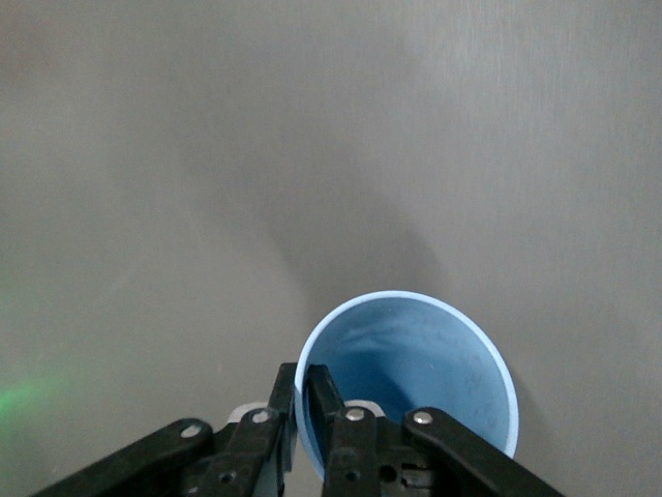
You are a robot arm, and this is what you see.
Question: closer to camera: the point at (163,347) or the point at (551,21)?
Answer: The point at (551,21).

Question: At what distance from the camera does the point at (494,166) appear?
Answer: Roughly 20.9cm.

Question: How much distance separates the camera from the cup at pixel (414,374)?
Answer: Roughly 19.3cm.

